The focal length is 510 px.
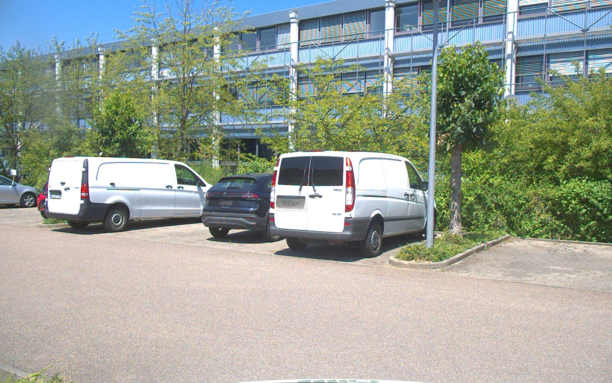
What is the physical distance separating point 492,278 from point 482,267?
89 centimetres

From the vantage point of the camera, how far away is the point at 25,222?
16.1 m

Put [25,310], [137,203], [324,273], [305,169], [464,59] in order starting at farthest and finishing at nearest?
[137,203] > [464,59] > [305,169] > [324,273] > [25,310]

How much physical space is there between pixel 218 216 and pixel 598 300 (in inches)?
300

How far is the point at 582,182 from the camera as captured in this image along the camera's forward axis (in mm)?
11926

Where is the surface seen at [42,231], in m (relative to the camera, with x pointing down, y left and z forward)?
(1.10, 7.14, 13.71)

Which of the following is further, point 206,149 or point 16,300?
point 206,149

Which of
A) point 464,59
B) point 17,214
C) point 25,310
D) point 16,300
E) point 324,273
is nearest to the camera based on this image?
point 25,310

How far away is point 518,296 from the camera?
6535 mm

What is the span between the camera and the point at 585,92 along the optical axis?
12.6m

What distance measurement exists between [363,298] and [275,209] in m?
3.61

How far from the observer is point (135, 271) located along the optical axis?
827 cm

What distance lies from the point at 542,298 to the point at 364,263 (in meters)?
3.17

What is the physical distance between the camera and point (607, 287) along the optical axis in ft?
23.1

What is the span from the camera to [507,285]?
7.21 meters

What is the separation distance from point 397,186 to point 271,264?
3174 mm

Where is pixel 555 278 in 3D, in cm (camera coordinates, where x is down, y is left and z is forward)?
(127, -363, 764)

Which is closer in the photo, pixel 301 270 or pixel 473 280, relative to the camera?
pixel 473 280

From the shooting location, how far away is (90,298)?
21.3 ft

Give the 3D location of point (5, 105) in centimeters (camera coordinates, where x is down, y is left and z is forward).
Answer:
(-469, 1821, 3071)

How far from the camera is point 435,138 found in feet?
29.6

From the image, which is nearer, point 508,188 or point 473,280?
point 473,280

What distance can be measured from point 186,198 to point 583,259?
1056 cm
